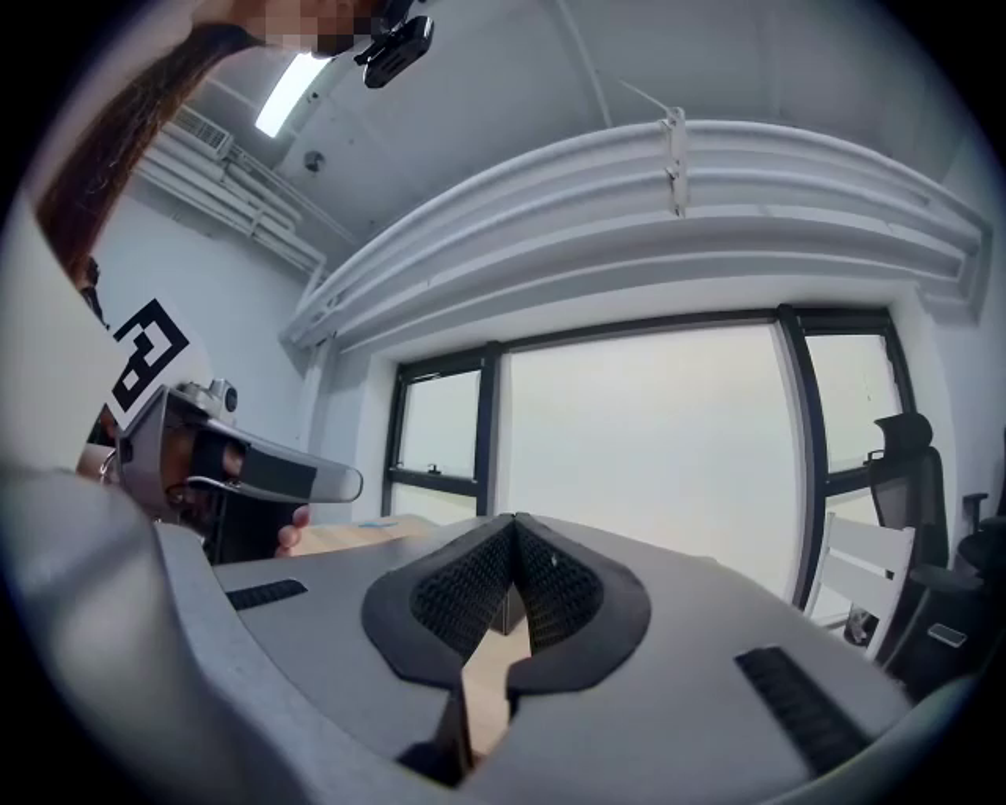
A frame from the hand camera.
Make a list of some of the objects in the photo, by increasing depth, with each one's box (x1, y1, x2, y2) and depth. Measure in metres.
black framed window: [382, 344, 498, 524], 1.570 m
white ceiling pipe: [297, 338, 332, 453], 1.683 m

